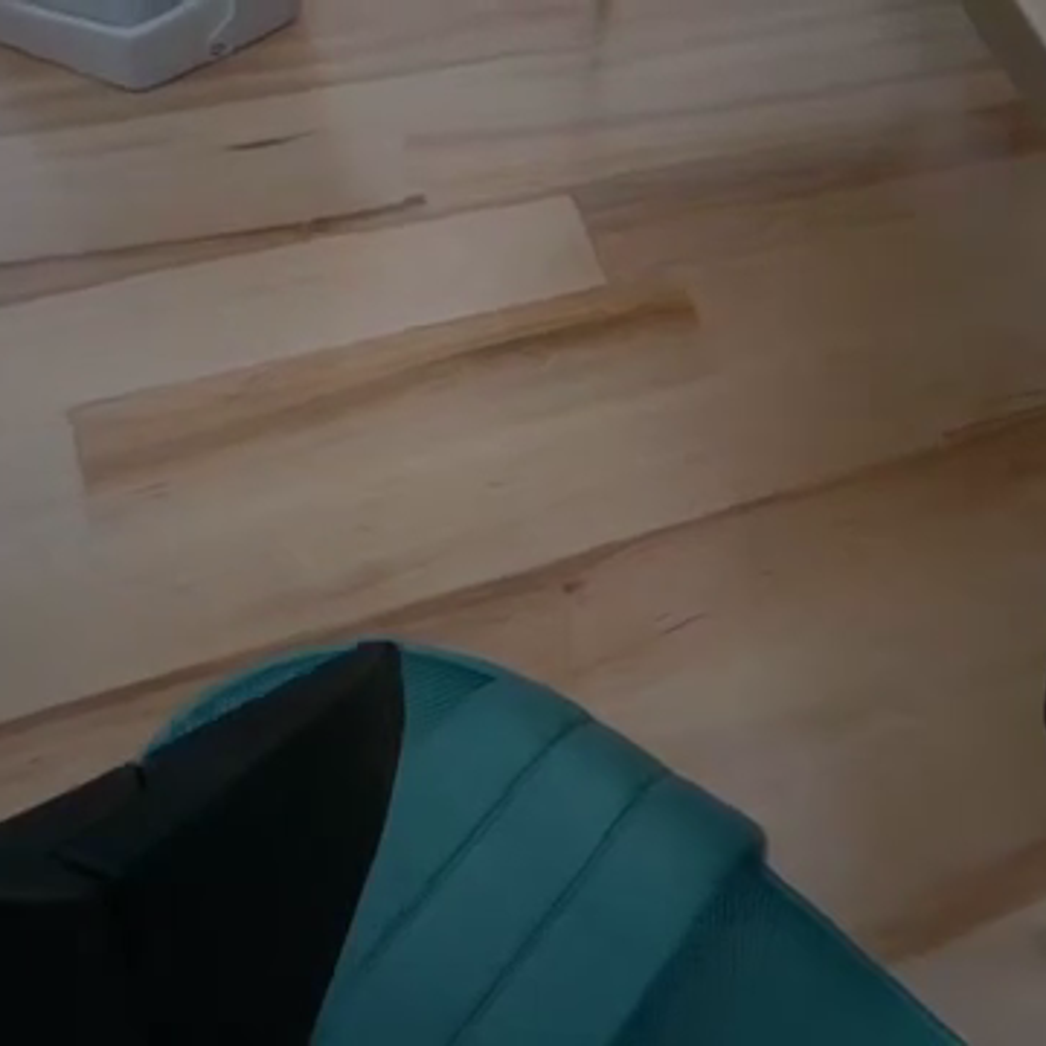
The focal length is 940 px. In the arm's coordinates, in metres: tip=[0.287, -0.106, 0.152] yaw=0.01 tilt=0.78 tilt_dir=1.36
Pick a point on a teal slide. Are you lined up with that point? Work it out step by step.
Teal slide: pixel (582, 916)
Spot straight below the gripper: (588, 812)
Error right in the image ≈ -0.001 m
Error up in the image ≈ -0.022 m
Image right, in the arm's axes = (cos(yaw), sin(yaw)) = (cos(0.01), sin(0.01)) = (1.000, 0.010)
Image up, in the arm's axes = (-sin(yaw), cos(yaw)) = (-0.010, 1.000)
Move = error right · image right + error up · image up = -0.001 · (1.000, 0.010) + (-0.022) · (-0.010, 1.000) = (-0.001, -0.022) m
New position = tip + move = (0.287, -0.106) + (-0.001, -0.022) = (0.286, -0.128) m
Distance to move = √((-0.001)² + (-0.022)²) = 0.022 m
Lined up (within 0.02 m)? 0.022 ≥ 0.02, so no
